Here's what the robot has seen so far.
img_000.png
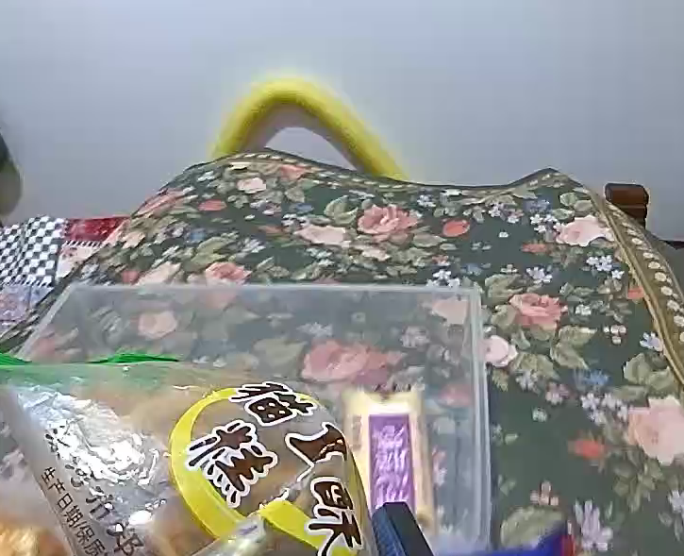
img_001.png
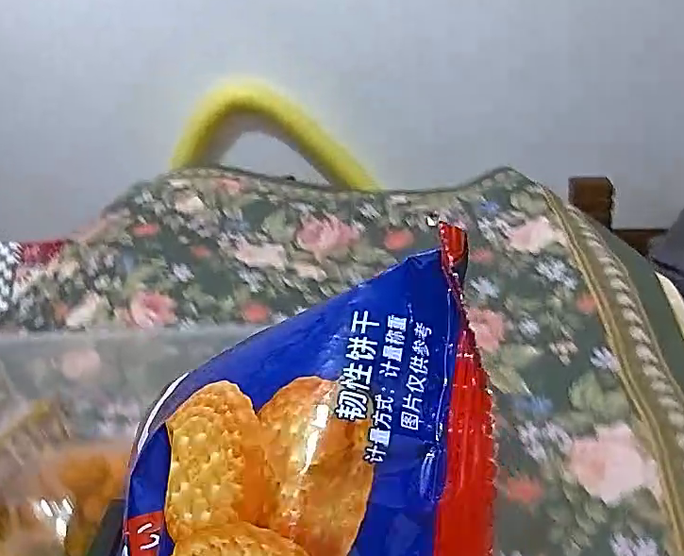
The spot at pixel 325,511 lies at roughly 7 centimeters from the camera.
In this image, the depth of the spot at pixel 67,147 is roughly 147 centimeters.
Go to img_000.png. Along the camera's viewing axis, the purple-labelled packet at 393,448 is 29 centimeters out.
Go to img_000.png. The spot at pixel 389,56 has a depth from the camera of 136 centimeters.
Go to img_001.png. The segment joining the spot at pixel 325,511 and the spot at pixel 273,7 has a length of 139 centimeters.
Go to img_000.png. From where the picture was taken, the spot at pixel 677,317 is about 40 centimeters away.
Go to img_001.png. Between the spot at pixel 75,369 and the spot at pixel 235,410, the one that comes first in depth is the spot at pixel 235,410.
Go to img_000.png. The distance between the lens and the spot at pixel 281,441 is 9 centimeters.
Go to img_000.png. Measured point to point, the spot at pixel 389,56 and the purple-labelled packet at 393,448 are 125 centimeters apart.
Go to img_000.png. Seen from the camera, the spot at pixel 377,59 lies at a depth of 137 centimeters.
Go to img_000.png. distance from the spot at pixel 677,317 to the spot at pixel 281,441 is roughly 41 centimeters
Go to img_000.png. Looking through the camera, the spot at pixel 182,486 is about 8 centimeters away.
